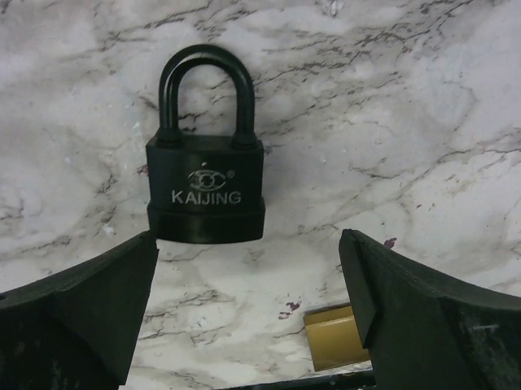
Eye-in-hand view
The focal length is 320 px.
Plotting raw top-origin pixel (x, y) centers on a standard y-up chart, which point sits nearer the chart's top, the black padlock or the shackle?
a: the shackle
b: the black padlock
Answer: b: the black padlock
Counting pixel rows from the top of the image, which of the shackle or the black padlock has the higher row index?
a: the shackle
b: the black padlock
Answer: b: the black padlock
